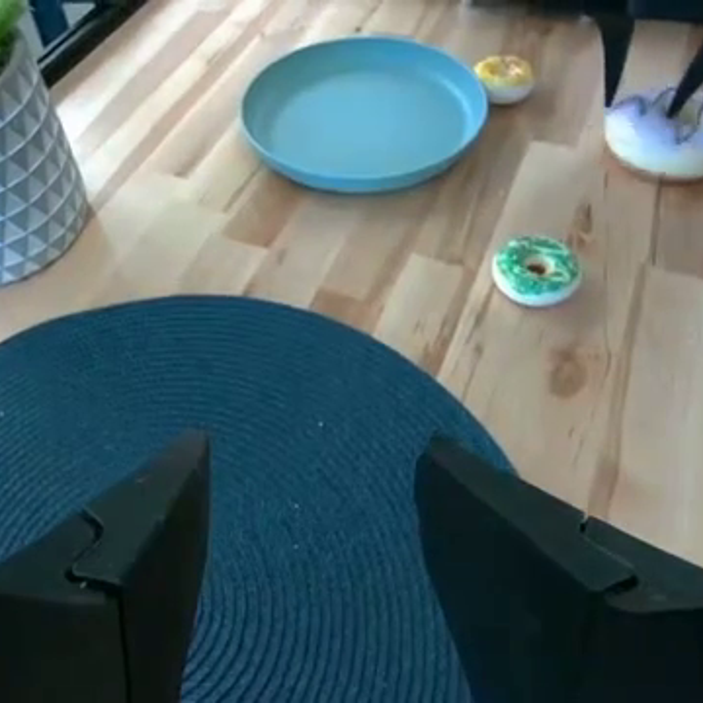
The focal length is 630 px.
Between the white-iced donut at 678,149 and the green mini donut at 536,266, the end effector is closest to the green mini donut.
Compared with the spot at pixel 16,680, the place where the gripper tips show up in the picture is higher.
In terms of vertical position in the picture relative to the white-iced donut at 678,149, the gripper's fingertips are further down.
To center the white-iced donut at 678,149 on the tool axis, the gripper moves 27.0 cm right and 4.3 cm up.
